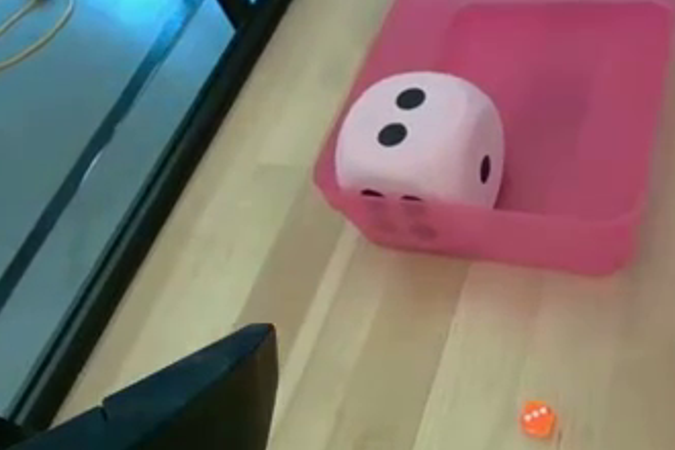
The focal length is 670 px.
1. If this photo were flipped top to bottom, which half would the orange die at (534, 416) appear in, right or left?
right
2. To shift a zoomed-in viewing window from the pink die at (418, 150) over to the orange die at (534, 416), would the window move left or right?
right
